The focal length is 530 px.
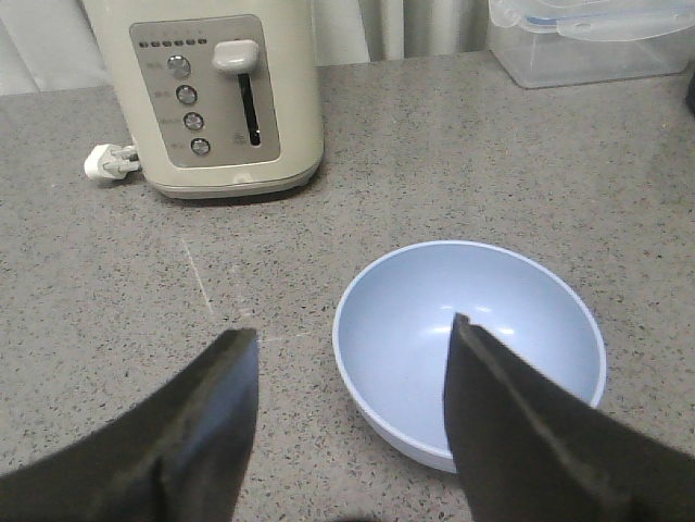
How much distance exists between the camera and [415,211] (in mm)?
428

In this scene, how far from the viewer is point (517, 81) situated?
573mm

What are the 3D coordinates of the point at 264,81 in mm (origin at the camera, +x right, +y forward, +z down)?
(-58, 367, -107)

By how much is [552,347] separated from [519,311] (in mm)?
28

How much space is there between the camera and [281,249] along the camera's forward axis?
0.402 meters

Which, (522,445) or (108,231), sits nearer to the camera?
(522,445)

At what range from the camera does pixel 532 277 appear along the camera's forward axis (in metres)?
0.304

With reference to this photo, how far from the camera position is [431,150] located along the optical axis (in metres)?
0.491

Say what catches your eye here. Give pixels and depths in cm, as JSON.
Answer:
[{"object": "cream toaster", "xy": [207, 98], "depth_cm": 36.9}, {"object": "blue bowl", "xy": [434, 315], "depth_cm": 33.2}]

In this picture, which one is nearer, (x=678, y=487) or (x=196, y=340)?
(x=678, y=487)

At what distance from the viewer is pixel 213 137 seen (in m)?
0.390

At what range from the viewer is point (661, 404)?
0.974 feet

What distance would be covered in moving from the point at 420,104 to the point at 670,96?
0.251m

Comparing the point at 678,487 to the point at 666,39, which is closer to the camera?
the point at 678,487

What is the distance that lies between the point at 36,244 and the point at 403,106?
1.176ft

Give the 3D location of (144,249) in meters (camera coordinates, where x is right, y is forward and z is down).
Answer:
(-0.155, 0.408, 0.010)

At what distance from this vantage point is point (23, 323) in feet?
1.181

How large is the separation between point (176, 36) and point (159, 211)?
155 millimetres
